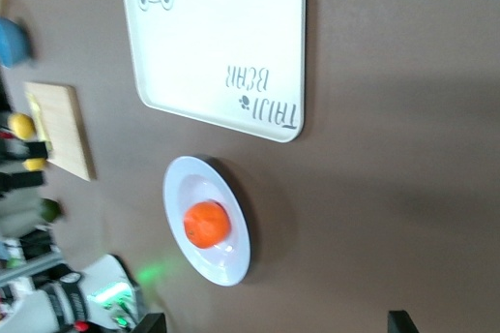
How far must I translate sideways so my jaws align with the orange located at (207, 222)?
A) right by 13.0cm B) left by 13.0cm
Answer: B
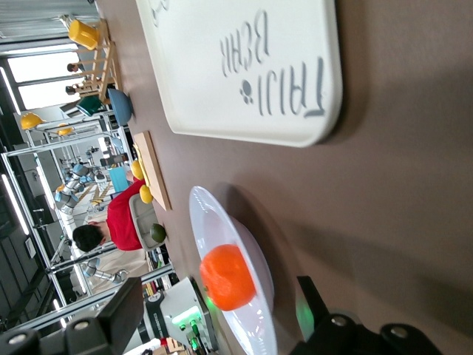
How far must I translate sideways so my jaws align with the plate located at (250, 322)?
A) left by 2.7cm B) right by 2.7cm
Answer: B
